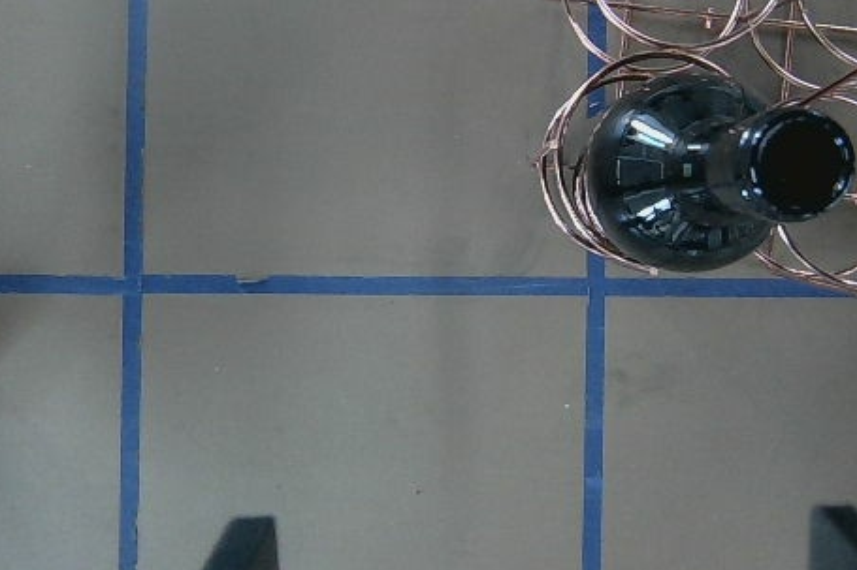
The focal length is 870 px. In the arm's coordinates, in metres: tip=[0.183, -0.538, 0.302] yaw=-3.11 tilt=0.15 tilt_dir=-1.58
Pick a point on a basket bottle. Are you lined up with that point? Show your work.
Basket bottle: pixel (695, 181)
Where the gripper would land: (496, 351)
Offset right in the picture ~ 0.056 m
Offset up in the picture ~ 0.072 m
Picture right, in the arm's axes = (cos(yaw), sin(yaw)) = (cos(-3.11), sin(-3.11)) = (-1.000, -0.032)
Picture up, in the arm's axes = (-sin(yaw), cos(yaw)) = (0.032, -1.000)
Move = offset right * picture right + offset up * picture up = 0.056 * (-1.000, -0.032) + 0.072 * (0.032, -1.000) = (-0.054, -0.074) m
Goal = tip + move = (0.183, -0.538) + (-0.054, -0.074) = (0.129, -0.612) m
Distance to move = sqrt((-0.054)**2 + (-0.074)**2) = 0.092 m
Lined up (within 0.02 m)? 0.092 >= 0.02, so no
